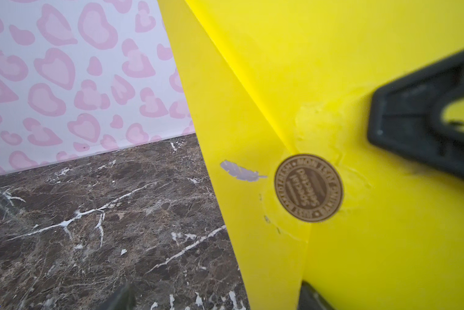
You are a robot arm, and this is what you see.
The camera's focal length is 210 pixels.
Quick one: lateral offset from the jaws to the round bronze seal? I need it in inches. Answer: right by 1.3
